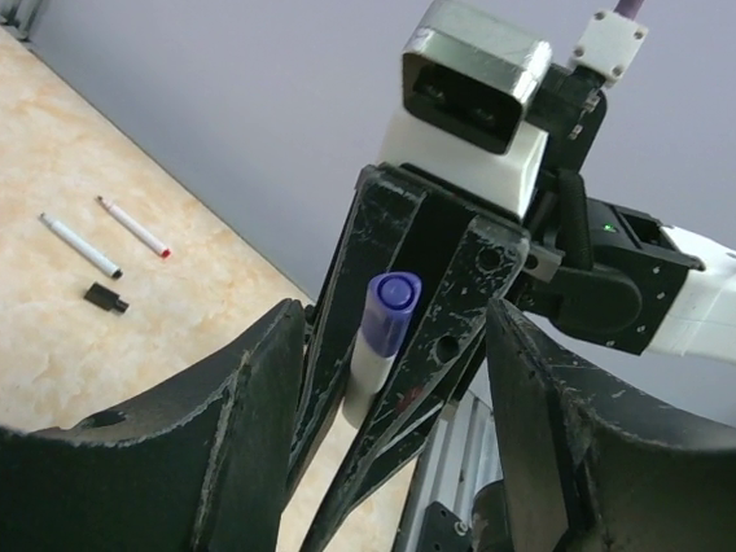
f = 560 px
Question: In a mirrored copy of this image, which would be further right, the black cap at (100, 296) or the purple cap at (394, 289)?
Answer: the black cap

Question: Relative to the purple cap at (394, 289), does the black cap at (100, 296) belong to the background or the foreground of the shot?
Answer: the background

Question: To make the white marker at (70, 237) as far from the camera as the purple cap at (394, 289), which way would the white marker at (70, 237) need to move, toward the camera or away from the camera?
Answer: toward the camera

Question: If the purple cap at (394, 289) were nudged slightly to the right from the camera's view, would the purple cap at (394, 289) and the black cap at (100, 296) end up closer together or further apart?
Answer: further apart

Question: If the white marker at (70, 237) were nudged toward the picture's centre line, which way would it travel, right or left?
Answer: right

